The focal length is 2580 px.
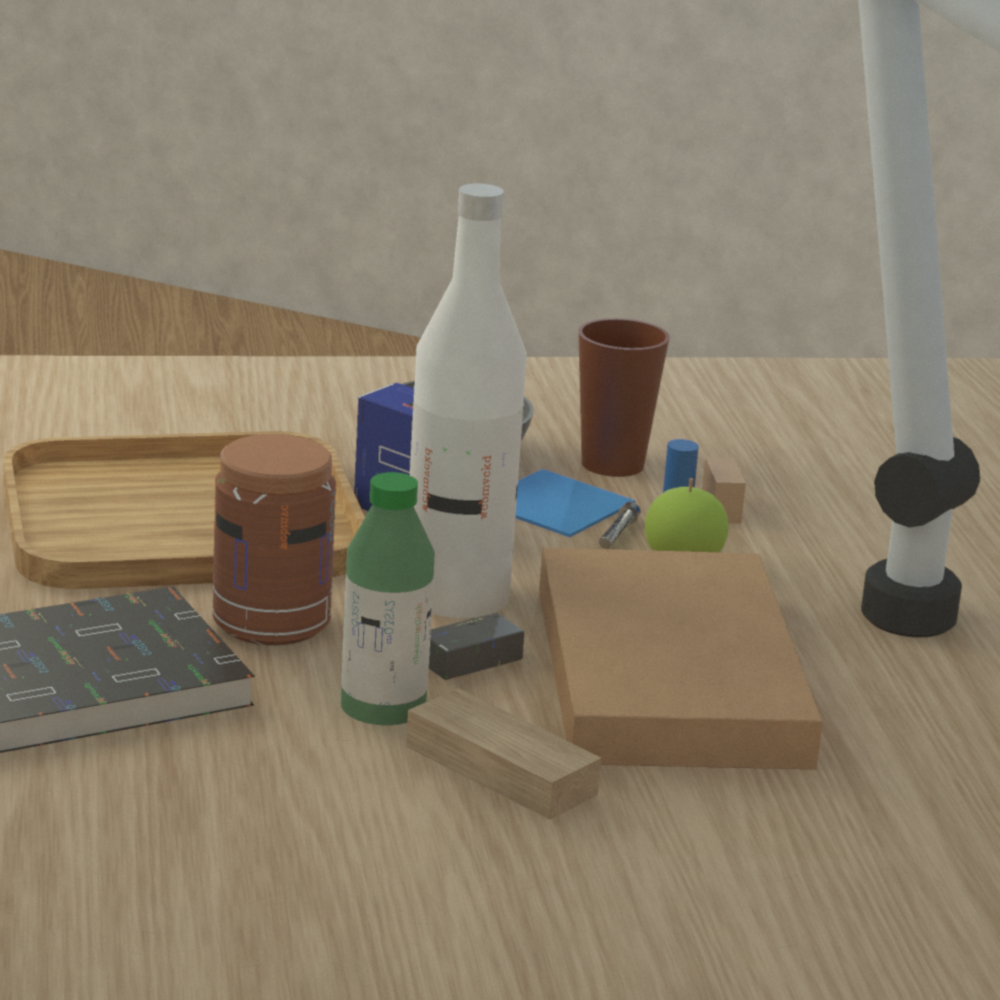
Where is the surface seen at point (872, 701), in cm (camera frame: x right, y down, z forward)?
(25.1, 13.6, 173.4)

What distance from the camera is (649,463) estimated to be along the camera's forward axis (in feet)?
6.88

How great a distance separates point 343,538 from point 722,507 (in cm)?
28.2

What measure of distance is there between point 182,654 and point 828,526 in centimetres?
56.5

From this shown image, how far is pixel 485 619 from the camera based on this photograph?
176.2cm

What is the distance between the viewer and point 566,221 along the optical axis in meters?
4.77

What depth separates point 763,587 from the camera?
180.6 centimetres

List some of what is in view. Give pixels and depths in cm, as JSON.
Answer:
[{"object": "tray", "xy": [130, 508], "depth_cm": 194.3}, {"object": "bottle", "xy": [387, 607], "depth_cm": 162.7}]

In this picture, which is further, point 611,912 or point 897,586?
point 897,586

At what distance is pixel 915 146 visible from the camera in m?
1.74

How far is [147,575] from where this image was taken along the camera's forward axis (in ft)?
5.99

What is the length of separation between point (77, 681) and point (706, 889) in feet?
1.41

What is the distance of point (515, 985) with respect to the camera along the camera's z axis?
4.593 ft

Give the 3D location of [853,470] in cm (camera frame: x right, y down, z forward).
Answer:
(29.0, -2.4, 211.0)

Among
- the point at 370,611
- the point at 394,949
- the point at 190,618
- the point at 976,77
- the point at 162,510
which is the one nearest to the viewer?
the point at 394,949

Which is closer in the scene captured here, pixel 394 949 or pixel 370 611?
pixel 394 949

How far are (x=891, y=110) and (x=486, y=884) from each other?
603mm

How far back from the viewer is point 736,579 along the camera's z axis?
1815 millimetres
